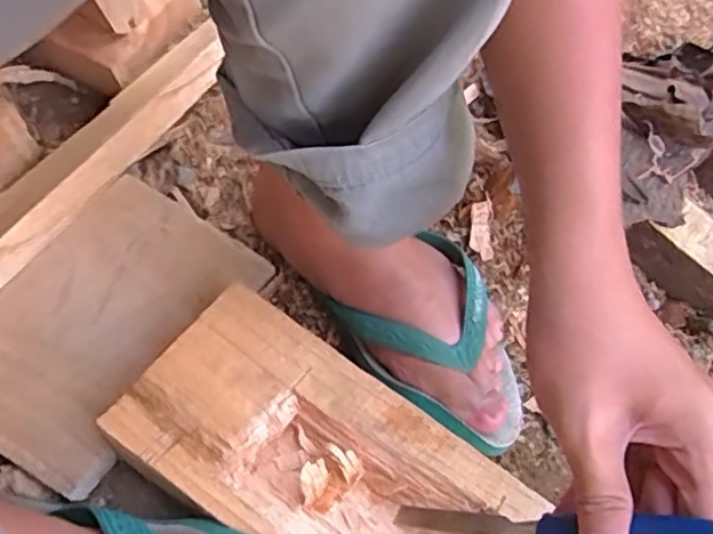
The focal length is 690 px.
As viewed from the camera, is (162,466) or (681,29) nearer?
(162,466)

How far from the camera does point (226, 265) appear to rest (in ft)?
1.655

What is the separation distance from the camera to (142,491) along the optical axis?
44.3cm

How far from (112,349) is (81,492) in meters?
0.089

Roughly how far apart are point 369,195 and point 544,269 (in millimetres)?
95

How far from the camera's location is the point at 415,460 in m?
0.406

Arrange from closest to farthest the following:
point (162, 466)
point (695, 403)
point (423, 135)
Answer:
point (695, 403), point (423, 135), point (162, 466)

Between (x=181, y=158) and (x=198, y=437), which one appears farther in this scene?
(x=181, y=158)

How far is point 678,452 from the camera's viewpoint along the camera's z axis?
0.846 feet

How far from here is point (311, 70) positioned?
0.956 feet

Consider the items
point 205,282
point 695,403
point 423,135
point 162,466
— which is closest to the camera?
point 695,403

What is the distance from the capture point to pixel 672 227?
1.438 ft

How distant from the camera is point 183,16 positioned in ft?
2.031

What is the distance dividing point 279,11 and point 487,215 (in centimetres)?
29.6

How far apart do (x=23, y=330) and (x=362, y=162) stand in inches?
10.83

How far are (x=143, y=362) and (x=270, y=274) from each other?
0.334 feet

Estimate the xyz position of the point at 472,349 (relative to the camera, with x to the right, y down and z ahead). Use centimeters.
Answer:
(7.6, 5.4, 44.2)

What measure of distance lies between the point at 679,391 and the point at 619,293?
45 mm

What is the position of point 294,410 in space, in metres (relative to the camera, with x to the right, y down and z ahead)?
(-0.036, 0.087, 0.426)

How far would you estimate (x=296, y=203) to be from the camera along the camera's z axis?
0.447 metres

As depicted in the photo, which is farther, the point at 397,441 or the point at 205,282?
the point at 205,282

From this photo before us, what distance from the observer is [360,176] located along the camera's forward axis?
1.070 ft

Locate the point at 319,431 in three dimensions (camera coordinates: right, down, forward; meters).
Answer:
(-0.021, 0.102, 0.429)
